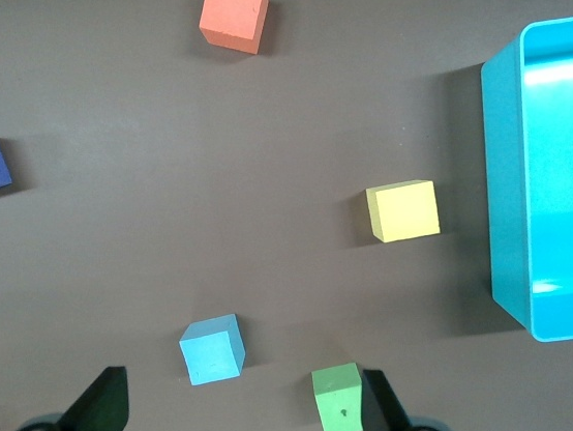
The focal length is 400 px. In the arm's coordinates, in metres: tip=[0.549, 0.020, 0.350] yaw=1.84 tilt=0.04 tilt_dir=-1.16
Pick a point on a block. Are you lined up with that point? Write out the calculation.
Block: pixel (211, 344)
Spot straight below the gripper: (274, 245)
Offset right in the picture ≈ -0.074 m
Offset up in the picture ≈ -0.108 m
Picture right, in the arm's axes = (cos(yaw), sin(yaw)) = (cos(1.84), sin(1.84)) = (-0.266, 0.964)
Picture up, in the arm's axes = (-sin(yaw), cos(yaw)) = (-0.964, -0.266)
Move = offset right * picture right + offset up * picture up = -0.074 * (-0.266, 0.964) + (-0.108) * (-0.964, -0.266) = (0.124, -0.043) m
Goal = tip + move = (0.549, 0.020) + (0.124, -0.043) = (0.673, -0.023) m
Distance to move = sqrt(0.124^2 + (-0.043)^2) = 0.131 m
Lined up (within 0.02 m)? 0.131 >= 0.02, so no
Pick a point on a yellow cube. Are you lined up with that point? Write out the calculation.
Yellow cube: pixel (401, 207)
Spot straight below the gripper: (274, 245)
Offset right in the picture ≈ 0.145 m
Offset up in the picture ≈ 0.050 m
Picture right, in the arm's axes = (cos(yaw), sin(yaw)) = (cos(1.84), sin(1.84)) = (-0.266, 0.964)
Picture up, in the arm's axes = (-sin(yaw), cos(yaw)) = (-0.964, -0.266)
Move = offset right * picture right + offset up * picture up = 0.145 * (-0.266, 0.964) + 0.050 * (-0.964, -0.266) = (-0.087, 0.126) m
Goal = tip + move = (0.549, 0.020) + (-0.087, 0.126) = (0.462, 0.146) m
Distance to move = sqrt((-0.087)^2 + 0.126^2) = 0.153 m
Lined up (within 0.02 m)? 0.153 >= 0.02, so no
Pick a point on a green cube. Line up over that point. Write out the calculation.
Green cube: pixel (337, 385)
Spot straight below the gripper: (274, 245)
Offset right in the picture ≈ 0.077 m
Offset up in the picture ≈ -0.171 m
Picture right, in the arm's axes = (cos(yaw), sin(yaw)) = (cos(1.84), sin(1.84)) = (-0.266, 0.964)
Picture up, in the arm's axes = (-sin(yaw), cos(yaw)) = (-0.964, -0.266)
Move = offset right * picture right + offset up * picture up = 0.077 * (-0.266, 0.964) + (-0.171) * (-0.964, -0.266) = (0.144, 0.120) m
Goal = tip + move = (0.549, 0.020) + (0.144, 0.120) = (0.693, 0.140) m
Distance to move = sqrt(0.144^2 + 0.120^2) = 0.187 m
Already lined up (within 0.02 m)? 0.187 >= 0.02, so no
